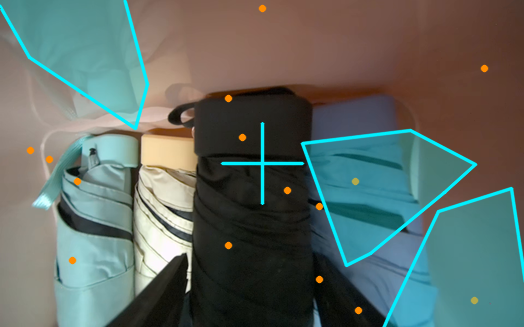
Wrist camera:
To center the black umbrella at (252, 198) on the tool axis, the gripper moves 0.0 inches left and 1.6 inches up.
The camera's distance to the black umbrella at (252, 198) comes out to 3.0 inches.
